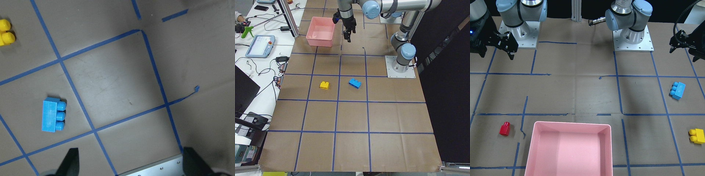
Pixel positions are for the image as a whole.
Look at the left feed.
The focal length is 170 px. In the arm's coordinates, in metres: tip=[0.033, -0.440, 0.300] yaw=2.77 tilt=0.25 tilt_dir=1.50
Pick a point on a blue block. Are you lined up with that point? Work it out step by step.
Blue block: pixel (52, 115)
Going straight down, the gripper lands at: (113, 70)
Gap right in the image ≈ -0.164 m
Gap up in the image ≈ -0.107 m
Image right, in the arm's axes = (cos(yaw), sin(yaw)) = (cos(2.77), sin(2.77)) = (-0.932, 0.363)
Image up, in the arm's axes = (-sin(yaw), cos(yaw)) = (-0.363, -0.932)
Move = gap right * image right + gap up * image up = -0.164 * (-0.932, 0.363) + (-0.107) * (-0.363, -0.932) = (0.192, 0.040) m
Goal = tip + move = (0.033, -0.440) + (0.192, 0.040) = (0.225, -0.400) m
Length of the move = sqrt(0.192^2 + 0.040^2) = 0.196 m
Lined up (within 0.02 m)? 0.196 >= 0.02, so no
